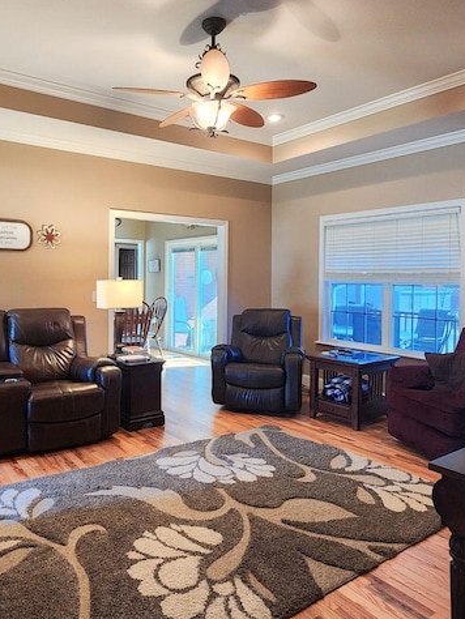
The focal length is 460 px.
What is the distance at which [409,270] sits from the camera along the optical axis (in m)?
5.00

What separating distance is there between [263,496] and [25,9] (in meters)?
3.34

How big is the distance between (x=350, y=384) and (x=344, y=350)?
718mm

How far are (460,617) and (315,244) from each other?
4.68m

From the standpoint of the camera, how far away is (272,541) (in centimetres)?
243

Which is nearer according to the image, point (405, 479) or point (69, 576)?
point (69, 576)

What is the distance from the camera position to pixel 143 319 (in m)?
6.79

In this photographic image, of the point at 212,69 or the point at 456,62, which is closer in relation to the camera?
the point at 212,69

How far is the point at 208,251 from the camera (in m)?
7.83

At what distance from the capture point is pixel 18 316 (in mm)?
3932

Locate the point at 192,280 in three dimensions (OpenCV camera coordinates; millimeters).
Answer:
(-767, -558, 8209)

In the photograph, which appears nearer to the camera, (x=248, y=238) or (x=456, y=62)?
(x=456, y=62)

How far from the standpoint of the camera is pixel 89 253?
472 centimetres

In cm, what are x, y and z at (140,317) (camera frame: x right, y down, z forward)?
(-141, 11, 671)

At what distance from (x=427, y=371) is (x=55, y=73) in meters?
3.97

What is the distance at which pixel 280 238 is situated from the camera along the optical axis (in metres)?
6.30

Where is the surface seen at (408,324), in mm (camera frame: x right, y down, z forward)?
(1807, 134, 5113)

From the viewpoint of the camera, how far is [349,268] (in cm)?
552

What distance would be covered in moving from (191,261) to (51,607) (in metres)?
6.72

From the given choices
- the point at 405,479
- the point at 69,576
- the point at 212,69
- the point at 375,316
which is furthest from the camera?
the point at 375,316

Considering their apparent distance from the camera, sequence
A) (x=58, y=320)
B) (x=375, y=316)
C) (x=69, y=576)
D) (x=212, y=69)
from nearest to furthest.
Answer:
(x=69, y=576)
(x=212, y=69)
(x=58, y=320)
(x=375, y=316)

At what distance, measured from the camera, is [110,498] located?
108 inches

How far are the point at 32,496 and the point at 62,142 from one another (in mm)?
3332
